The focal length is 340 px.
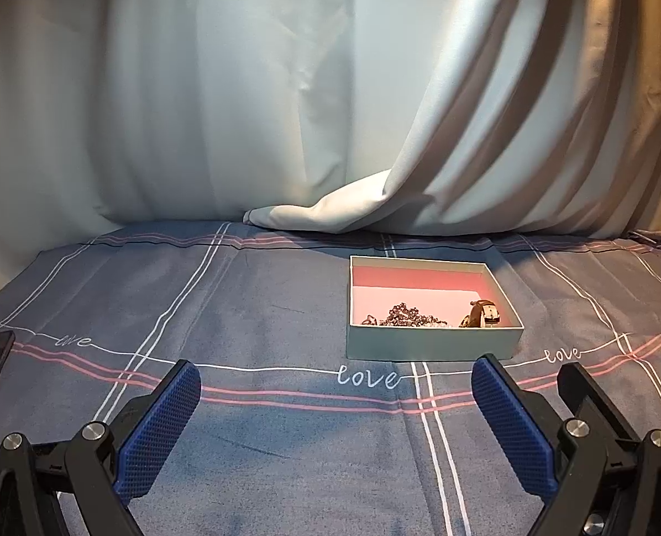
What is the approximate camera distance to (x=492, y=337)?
340mm

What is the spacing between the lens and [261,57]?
433mm

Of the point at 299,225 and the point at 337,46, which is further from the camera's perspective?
the point at 299,225

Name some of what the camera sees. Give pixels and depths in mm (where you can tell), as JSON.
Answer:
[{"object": "dark beaded chain", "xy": [406, 316]}, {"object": "white curtain", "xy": [336, 84], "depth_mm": 483}, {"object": "pale green box", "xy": [429, 349], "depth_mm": 350}, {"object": "small watch", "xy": [484, 313], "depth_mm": 352}]

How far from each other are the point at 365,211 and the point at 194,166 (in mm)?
318

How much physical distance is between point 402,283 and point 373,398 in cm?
21.0

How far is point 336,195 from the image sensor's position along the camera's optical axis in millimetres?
542

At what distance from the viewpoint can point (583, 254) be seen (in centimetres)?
57.5

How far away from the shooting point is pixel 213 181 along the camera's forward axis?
0.588 m

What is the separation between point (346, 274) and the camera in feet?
1.680

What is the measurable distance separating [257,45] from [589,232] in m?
0.835

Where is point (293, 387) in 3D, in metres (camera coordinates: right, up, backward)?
(-0.036, -0.116, -0.316)

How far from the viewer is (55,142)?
0.438 m

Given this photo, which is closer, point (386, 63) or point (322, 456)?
point (322, 456)

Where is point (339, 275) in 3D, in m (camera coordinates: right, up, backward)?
(0.013, -0.011, -0.512)

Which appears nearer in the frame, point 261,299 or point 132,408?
point 132,408

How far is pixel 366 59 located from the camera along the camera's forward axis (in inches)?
16.67

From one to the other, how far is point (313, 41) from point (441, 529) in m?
0.617
